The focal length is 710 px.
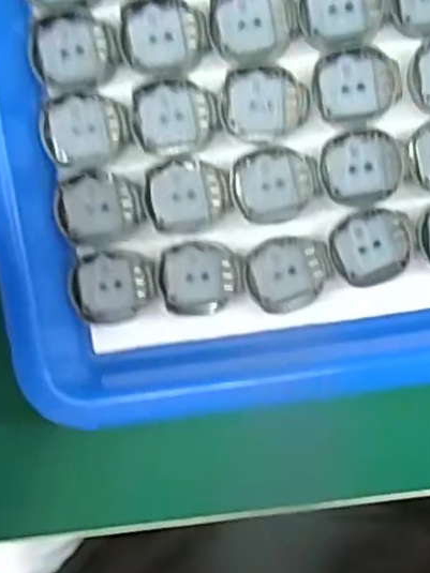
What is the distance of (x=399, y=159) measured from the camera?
0.736 feet

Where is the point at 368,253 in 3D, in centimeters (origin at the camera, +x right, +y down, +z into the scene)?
(5.1, -1.1, 23.0)

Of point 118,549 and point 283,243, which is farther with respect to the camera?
point 118,549

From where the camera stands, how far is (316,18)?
0.223 meters

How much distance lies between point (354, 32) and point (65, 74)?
0.096 metres

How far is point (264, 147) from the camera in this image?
230 mm

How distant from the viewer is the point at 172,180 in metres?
0.238

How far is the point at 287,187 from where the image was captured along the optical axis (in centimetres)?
23.2

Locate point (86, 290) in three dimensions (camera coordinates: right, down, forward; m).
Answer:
(-0.042, 0.001, 0.245)

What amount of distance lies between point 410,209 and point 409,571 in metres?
0.196

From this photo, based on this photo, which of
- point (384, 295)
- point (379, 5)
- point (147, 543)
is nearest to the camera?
point (379, 5)

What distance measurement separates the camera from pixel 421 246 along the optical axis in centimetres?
22.7

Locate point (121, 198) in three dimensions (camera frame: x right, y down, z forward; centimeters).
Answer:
(-3.0, -3.0, 24.2)

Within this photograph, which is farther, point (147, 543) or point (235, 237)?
point (147, 543)

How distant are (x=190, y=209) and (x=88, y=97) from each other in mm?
49

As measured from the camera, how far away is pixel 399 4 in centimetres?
21.9

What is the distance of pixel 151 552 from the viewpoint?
37.3 centimetres

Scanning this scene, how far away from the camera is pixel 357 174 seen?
22.8 centimetres

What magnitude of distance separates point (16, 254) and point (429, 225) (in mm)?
132

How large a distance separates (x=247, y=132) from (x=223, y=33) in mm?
32

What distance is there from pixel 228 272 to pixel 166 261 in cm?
2.2

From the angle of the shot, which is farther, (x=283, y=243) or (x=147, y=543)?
(x=147, y=543)

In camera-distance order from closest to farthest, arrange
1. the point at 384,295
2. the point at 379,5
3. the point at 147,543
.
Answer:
the point at 379,5, the point at 384,295, the point at 147,543
